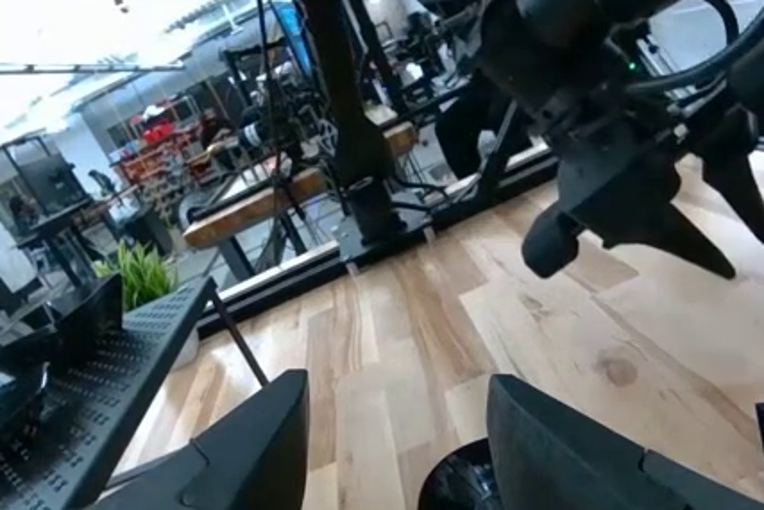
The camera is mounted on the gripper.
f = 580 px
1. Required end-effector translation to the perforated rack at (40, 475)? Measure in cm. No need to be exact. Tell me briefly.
17 cm left, 13 cm down and 15 cm forward to get there.
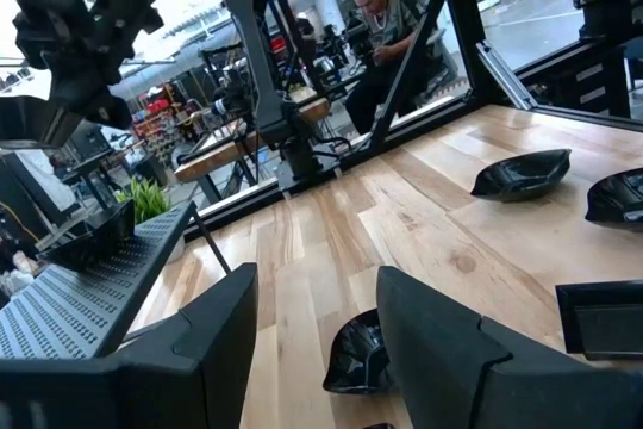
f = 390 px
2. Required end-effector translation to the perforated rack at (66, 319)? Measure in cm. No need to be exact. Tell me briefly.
20 cm left, 14 cm down and 18 cm forward to get there.
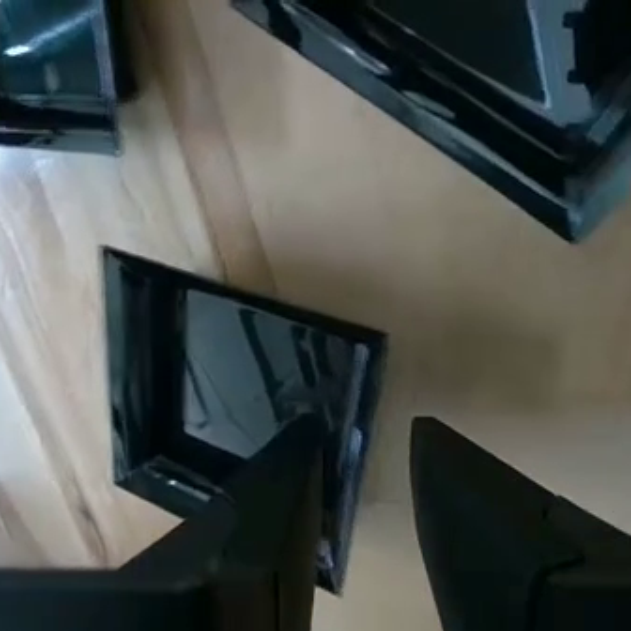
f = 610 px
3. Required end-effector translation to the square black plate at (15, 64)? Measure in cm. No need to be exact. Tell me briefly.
7 cm left, 7 cm up and 4 cm forward to get there.
